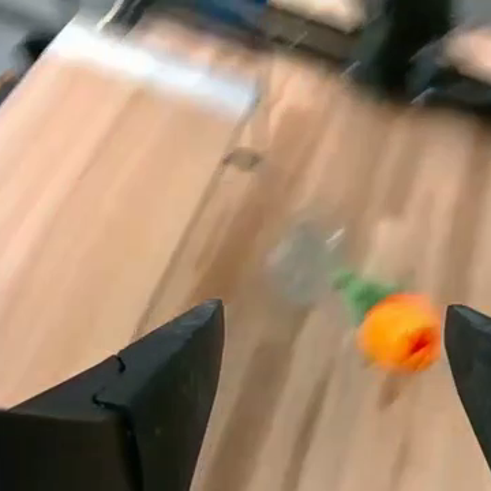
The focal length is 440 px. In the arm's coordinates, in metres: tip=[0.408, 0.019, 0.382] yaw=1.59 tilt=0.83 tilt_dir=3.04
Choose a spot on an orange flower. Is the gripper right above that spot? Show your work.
Orange flower: pixel (397, 334)
Spot straight below the gripper: (262, 437)
Error right in the image ≈ 0.043 m
Error up in the image ≈ 0.023 m
Image right, in the arm's axes = (cos(yaw), sin(yaw)) = (cos(1.59), sin(1.59)) = (-0.019, 1.000)
Image up, in the arm's axes = (-sin(yaw), cos(yaw)) = (-1.000, -0.019)
Move = error right * image right + error up * image up = 0.043 * (-0.019, 1.000) + 0.023 * (-1.000, -0.019) = (-0.024, 0.043) m
New position = tip + move = (0.408, 0.019) + (-0.024, 0.043) = (0.384, 0.062) m
Length of the move = sqrt((-0.024)^2 + 0.043^2) = 0.049 m
Lined up (within 0.02 m)? 0.049 >= 0.02, so no
